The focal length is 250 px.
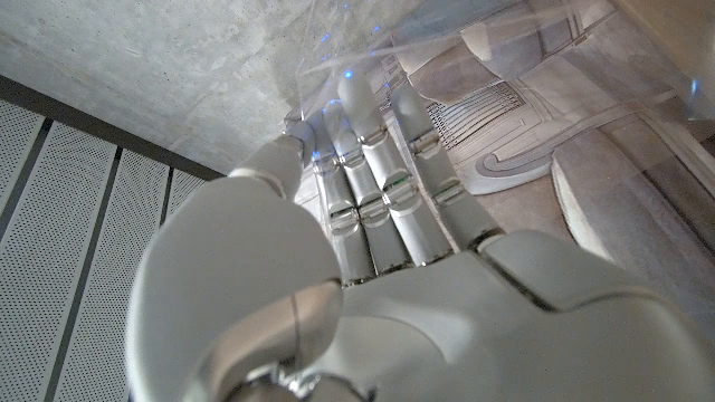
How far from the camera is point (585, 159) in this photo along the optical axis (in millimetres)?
440

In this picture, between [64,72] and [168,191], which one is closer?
[64,72]

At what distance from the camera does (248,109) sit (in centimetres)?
108.4

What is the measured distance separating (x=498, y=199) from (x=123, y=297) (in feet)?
3.948

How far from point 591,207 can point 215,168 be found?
1500mm

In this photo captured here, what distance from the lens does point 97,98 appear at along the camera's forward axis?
92.6 centimetres

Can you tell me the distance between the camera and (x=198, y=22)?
78.5cm

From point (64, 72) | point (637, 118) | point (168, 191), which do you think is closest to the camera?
point (637, 118)

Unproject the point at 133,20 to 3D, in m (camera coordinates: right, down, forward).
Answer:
(-0.660, -0.519, 0.751)

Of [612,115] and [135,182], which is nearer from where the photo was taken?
[612,115]

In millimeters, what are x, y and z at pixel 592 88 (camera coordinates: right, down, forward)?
(460, -209, 476)

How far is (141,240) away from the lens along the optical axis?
3.218 feet

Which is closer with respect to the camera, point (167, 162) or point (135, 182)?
point (135, 182)

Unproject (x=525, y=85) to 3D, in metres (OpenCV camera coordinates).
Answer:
(0.385, -0.250, 0.551)

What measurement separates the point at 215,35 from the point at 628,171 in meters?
1.096

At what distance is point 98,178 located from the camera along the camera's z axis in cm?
93.4

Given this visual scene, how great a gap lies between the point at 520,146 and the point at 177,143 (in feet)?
4.444

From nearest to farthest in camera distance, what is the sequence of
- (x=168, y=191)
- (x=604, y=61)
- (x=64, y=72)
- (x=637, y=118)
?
(x=637, y=118)
(x=604, y=61)
(x=64, y=72)
(x=168, y=191)

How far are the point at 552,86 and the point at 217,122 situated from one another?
3.885 ft

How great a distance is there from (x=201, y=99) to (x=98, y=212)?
52.9 cm

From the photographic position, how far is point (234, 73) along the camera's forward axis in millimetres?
936

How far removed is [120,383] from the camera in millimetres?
793

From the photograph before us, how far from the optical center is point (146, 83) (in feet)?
2.991
